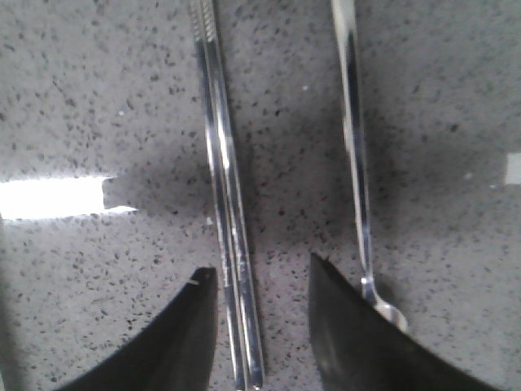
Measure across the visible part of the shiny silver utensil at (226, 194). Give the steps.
Actual span ≈ 1.0 cm
Endpoints: (214, 196), (240, 193)
Span in pixels = √((240 − 214)² + (196 − 193)²) = 26 px
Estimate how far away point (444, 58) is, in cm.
16.1
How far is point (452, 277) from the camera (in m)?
0.184
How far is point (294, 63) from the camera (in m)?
0.154
